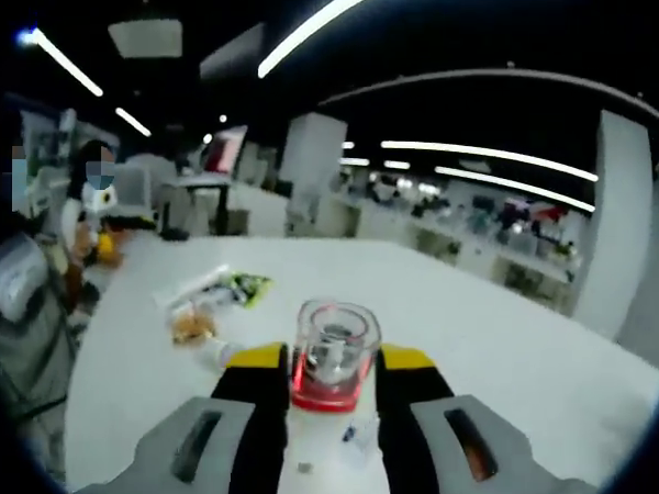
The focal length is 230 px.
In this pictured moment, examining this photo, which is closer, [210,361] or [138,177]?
[210,361]

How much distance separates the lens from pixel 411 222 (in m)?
2.695

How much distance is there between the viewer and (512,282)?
254.8 cm

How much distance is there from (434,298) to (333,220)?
337.2cm

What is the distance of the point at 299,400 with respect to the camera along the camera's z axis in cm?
9.7

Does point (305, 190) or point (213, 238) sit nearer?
point (213, 238)

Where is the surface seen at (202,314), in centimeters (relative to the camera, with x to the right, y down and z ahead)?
(-20.6, 11.0, 32.8)

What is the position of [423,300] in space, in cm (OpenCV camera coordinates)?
(24.5, 14.0, 56.8)

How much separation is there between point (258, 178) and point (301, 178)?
1.107 metres

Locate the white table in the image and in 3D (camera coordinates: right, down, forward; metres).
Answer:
(512,355), at (0.383, 0.230, 0.339)

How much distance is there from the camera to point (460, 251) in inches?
80.52

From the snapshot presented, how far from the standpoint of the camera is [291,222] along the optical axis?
358.1cm

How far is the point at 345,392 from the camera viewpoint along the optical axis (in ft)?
0.327

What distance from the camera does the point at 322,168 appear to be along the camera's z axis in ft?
15.468

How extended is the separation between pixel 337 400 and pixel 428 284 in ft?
2.173

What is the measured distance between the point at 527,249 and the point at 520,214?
1830 millimetres

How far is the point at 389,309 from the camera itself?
0.501 meters

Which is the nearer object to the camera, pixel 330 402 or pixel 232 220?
pixel 330 402
